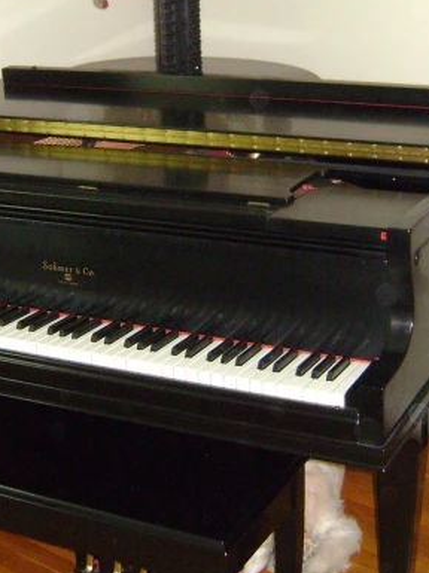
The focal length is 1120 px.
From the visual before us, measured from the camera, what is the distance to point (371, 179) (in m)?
2.18

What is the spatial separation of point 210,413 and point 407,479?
1.38ft

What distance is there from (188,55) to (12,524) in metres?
1.18

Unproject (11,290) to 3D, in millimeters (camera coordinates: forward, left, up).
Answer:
(2281, 417, -9)

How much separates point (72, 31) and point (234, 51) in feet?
1.69

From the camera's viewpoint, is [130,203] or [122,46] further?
[122,46]

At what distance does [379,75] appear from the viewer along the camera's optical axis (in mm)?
3258

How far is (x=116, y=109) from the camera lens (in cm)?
255

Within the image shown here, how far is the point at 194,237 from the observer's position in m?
2.05

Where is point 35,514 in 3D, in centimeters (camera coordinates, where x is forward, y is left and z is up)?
(211, 34, -43)

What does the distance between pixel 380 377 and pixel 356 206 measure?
0.32 meters

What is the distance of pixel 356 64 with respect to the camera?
10.8 feet

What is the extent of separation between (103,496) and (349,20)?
1751mm

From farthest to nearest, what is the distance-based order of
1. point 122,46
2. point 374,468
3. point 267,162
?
point 122,46
point 267,162
point 374,468

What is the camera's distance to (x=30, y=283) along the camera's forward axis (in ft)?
7.39

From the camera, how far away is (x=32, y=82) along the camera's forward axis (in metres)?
2.83

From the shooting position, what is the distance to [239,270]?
6.68 feet

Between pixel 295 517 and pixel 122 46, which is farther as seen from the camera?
pixel 122 46

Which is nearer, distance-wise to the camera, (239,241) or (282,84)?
(239,241)

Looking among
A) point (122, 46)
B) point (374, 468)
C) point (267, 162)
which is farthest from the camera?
point (122, 46)

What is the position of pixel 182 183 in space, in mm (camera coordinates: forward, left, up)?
(2095, 60, 192)

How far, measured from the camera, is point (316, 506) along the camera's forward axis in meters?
2.73

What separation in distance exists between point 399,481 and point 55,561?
101 centimetres
